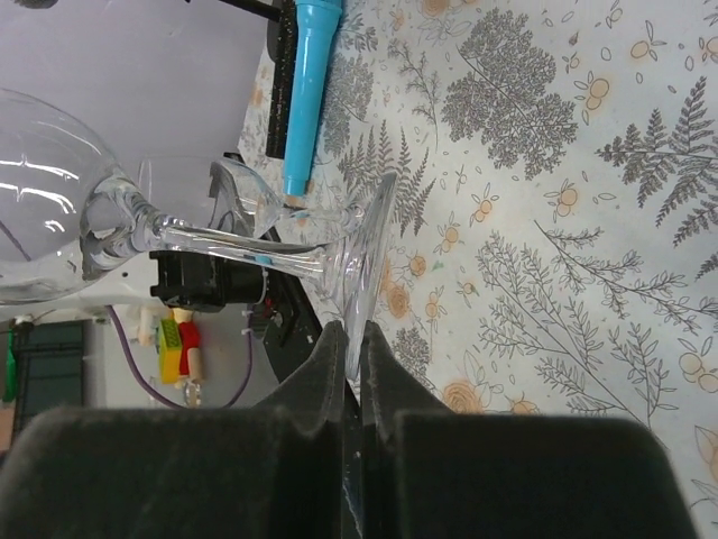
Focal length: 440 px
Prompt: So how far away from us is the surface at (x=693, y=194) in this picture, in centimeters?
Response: 20 centimeters

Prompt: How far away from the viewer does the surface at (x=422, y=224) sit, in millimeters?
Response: 358 millimeters

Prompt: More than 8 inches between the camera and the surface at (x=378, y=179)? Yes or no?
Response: Yes

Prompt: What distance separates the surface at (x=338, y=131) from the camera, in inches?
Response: 19 inches

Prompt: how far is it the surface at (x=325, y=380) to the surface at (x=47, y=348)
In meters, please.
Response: 2.74 meters

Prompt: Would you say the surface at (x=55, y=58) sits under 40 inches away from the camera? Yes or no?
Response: Yes

